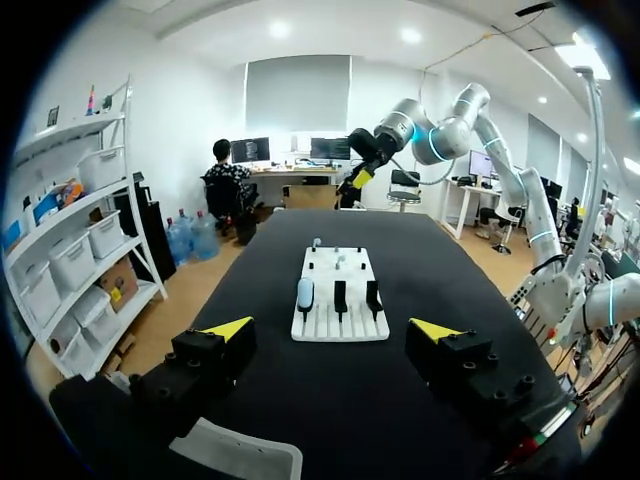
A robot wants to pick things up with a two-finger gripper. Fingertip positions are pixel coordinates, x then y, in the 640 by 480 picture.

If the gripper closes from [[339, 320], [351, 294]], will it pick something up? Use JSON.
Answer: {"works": true}

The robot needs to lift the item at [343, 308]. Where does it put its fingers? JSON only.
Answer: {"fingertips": [[328, 304], [351, 304]]}

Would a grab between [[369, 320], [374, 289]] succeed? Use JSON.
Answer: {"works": true}

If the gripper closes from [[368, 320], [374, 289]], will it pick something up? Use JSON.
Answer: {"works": true}

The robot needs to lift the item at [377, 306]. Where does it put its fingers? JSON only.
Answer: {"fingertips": [[361, 312], [387, 311]]}

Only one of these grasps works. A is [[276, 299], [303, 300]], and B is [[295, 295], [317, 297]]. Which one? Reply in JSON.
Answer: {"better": "B", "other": "finger_hits_object"}

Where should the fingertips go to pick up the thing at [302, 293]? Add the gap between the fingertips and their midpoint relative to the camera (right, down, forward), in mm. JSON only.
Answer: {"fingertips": [[292, 299], [318, 300]], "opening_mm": 44, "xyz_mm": [-42, 94, 346]}

